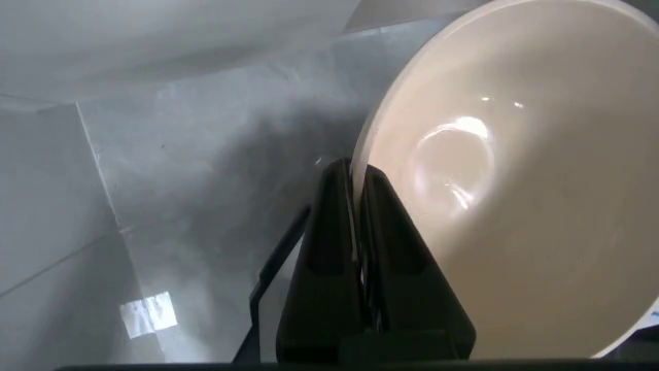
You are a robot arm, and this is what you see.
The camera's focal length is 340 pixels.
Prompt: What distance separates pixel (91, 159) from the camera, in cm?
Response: 56.4

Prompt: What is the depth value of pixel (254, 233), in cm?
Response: 64.8

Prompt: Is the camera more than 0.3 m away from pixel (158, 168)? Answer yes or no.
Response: yes

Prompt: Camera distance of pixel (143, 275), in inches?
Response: 24.8

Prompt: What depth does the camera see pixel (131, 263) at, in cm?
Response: 61.9

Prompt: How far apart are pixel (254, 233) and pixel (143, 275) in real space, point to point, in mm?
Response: 221

